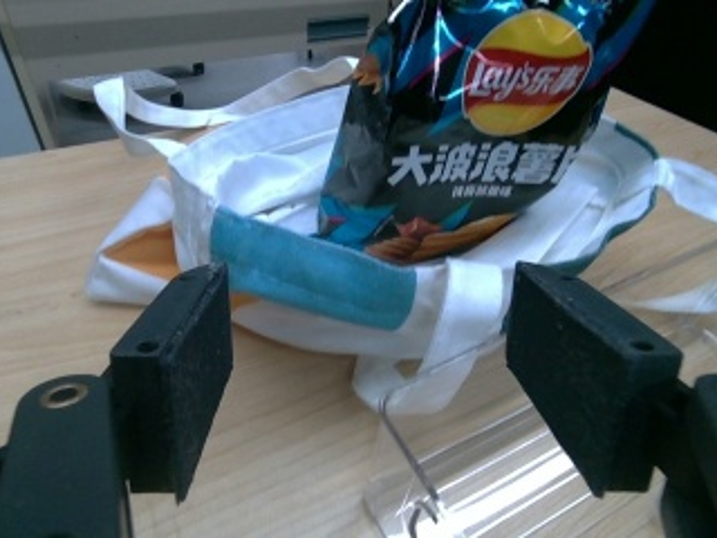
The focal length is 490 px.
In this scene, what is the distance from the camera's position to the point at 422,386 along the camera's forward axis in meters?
0.20

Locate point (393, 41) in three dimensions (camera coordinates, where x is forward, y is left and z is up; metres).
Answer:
(0.218, -0.015, 0.101)

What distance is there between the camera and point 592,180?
12.93 inches

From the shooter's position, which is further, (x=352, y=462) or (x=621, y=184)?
(x=621, y=184)

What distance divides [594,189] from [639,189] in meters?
0.03

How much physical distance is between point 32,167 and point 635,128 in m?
0.62

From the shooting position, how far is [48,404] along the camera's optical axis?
0.204 ft

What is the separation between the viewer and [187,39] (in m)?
1.33

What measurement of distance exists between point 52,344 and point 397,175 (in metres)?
0.22

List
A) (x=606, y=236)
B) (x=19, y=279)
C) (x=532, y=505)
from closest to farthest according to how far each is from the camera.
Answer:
(x=532, y=505), (x=606, y=236), (x=19, y=279)

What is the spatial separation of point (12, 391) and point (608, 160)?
38.6 cm

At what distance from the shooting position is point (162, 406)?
0.07m

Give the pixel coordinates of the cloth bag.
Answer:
(294,225)

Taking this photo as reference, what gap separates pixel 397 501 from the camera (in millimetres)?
229

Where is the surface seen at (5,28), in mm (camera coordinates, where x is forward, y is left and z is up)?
(1091, 844, 577)

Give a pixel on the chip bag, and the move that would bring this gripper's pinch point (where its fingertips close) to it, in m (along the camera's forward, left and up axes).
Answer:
[471, 124], offset (0.119, -0.052, 0.075)

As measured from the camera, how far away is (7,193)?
0.38 m

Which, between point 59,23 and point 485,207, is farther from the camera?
point 59,23

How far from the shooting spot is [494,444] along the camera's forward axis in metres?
0.26
